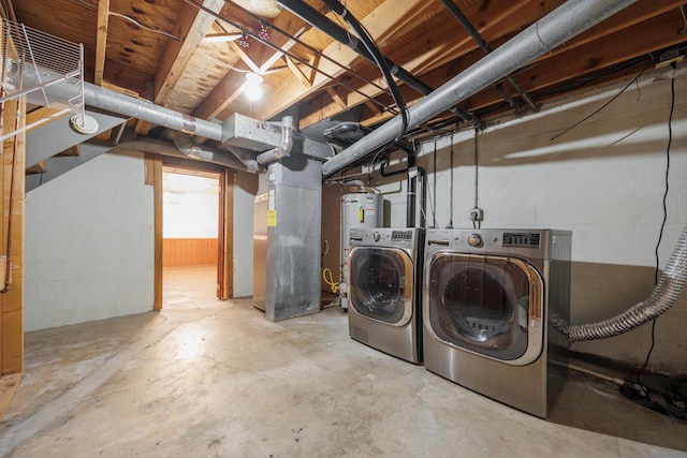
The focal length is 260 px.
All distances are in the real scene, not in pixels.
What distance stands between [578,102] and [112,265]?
498cm

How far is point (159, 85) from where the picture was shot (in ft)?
7.32

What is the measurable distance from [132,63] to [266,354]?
2750 millimetres

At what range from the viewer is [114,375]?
182cm

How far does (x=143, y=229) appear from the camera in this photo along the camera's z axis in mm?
3291

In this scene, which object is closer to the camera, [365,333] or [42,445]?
[42,445]

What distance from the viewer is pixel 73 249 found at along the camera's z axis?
2.88m

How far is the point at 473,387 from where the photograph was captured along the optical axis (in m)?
1.66

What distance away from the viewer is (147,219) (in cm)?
331

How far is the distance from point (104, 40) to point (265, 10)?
984mm

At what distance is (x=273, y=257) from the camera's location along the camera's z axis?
9.83 feet

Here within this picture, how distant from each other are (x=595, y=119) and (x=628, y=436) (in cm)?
211

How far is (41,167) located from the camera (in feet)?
8.45

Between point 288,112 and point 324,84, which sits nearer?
point 324,84

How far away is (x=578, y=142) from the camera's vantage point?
6.93 ft

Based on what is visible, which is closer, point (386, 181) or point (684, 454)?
point (684, 454)

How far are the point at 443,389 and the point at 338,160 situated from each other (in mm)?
2391

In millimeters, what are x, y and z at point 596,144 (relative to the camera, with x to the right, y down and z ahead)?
(1971, -661, 2031)

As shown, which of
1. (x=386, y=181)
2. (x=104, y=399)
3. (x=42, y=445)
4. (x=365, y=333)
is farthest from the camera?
(x=386, y=181)

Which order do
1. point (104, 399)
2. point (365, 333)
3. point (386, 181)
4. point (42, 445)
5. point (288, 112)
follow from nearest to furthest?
point (42, 445) → point (104, 399) → point (365, 333) → point (288, 112) → point (386, 181)

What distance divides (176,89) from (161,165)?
1.25 meters

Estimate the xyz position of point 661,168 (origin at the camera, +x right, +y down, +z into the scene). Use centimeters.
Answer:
(219, -41, 179)

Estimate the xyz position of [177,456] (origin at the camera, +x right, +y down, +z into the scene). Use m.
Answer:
(-0.75, 1.03, 1.18)
